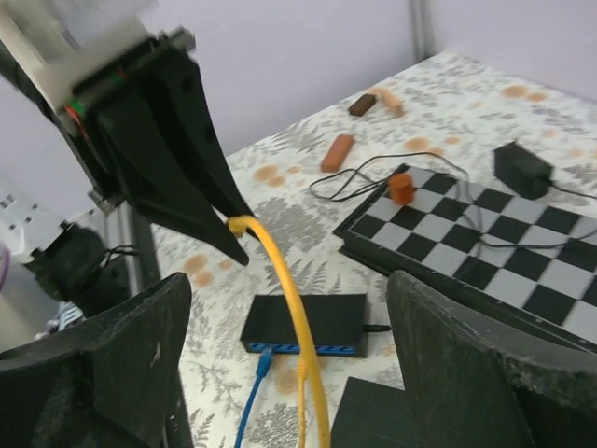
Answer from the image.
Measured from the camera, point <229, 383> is 0.452 m away.
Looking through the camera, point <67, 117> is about 0.176 m away.
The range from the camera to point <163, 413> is 0.117 m.
